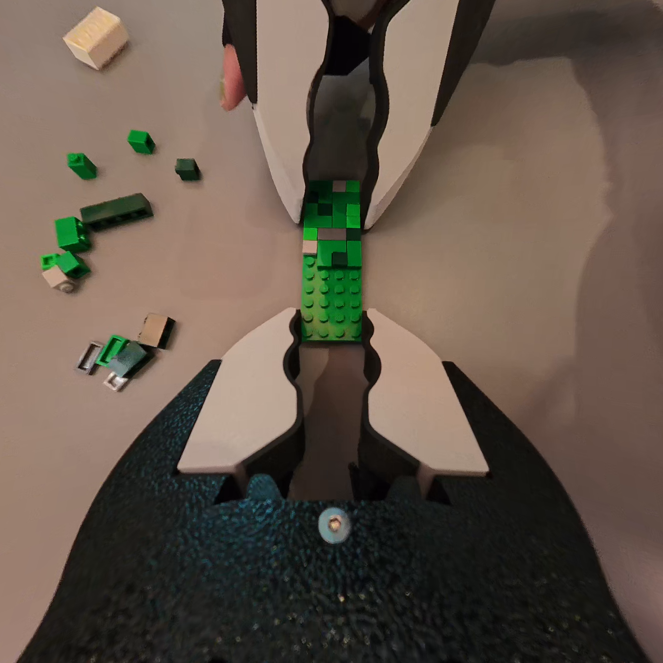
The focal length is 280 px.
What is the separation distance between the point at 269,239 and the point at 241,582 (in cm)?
15.2

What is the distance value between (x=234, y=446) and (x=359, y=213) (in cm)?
13.6

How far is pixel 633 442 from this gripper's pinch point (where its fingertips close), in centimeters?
17.7

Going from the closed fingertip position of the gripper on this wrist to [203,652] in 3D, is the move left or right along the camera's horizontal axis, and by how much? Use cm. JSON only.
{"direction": "left", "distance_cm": 1.7}

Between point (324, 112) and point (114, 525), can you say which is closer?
point (114, 525)

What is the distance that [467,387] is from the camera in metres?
0.084

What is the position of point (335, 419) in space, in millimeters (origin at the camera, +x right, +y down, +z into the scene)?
(2, 45, 142)

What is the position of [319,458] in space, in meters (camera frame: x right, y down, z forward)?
(-0.006, 0.063, 0.138)

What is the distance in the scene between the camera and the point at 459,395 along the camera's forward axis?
0.081 m

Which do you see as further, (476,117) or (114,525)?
(476,117)

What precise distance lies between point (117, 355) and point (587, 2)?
428mm

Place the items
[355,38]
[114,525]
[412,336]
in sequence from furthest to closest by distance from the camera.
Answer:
[355,38] → [412,336] → [114,525]

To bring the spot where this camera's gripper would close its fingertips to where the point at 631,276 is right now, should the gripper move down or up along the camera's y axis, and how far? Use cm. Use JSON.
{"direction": "up", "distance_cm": 2.6}

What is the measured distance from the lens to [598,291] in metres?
0.169

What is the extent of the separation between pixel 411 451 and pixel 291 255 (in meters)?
0.126

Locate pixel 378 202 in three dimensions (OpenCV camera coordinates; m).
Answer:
(0.025, -0.068, 0.146)

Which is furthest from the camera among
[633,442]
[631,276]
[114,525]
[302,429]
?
[631,276]

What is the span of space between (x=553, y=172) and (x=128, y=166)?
0.270 meters

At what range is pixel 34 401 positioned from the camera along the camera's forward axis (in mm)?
133

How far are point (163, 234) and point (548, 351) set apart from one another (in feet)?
0.749

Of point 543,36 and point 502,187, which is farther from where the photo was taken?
point 543,36

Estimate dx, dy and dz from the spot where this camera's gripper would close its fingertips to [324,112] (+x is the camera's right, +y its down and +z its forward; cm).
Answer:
(-0.5, -13.5, 3.9)

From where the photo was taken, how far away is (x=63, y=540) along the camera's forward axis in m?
0.122

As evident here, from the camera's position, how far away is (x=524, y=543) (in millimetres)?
51

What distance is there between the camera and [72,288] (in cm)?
14.4

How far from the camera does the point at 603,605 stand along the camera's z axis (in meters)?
0.044

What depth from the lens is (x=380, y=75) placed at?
11.4 centimetres
